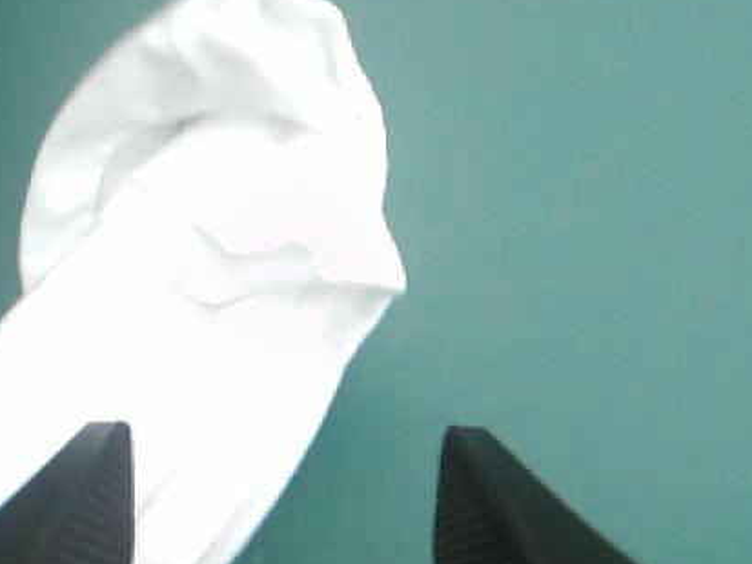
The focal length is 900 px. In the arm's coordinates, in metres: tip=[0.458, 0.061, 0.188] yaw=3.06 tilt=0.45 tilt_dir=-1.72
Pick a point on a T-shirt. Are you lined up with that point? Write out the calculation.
T-shirt: at (223, 222)
Where the gripper would land: (265, 420)
Error right in the picture ≈ -0.011 m
Error up in the picture ≈ 0.047 m
Picture right, in the arm's axes = (cos(yaw), sin(yaw)) = (cos(3.06), sin(3.06)) = (-0.997, 0.082)
Picture up, in the arm's axes = (-sin(yaw), cos(yaw)) = (-0.082, -0.997)
Move = error right × picture right + error up × picture up = -0.011 × (-0.997, 0.082) + 0.047 × (-0.082, -0.997) = (0.007, -0.048) m
Target = tip + move = (0.458, 0.061) + (0.007, -0.048) = (0.465, 0.013) m
Distance to move = √(0.007² + (-0.048)²) = 0.049 m
Lined up (within 0.02 m)? 0.049 ≥ 0.02, so no
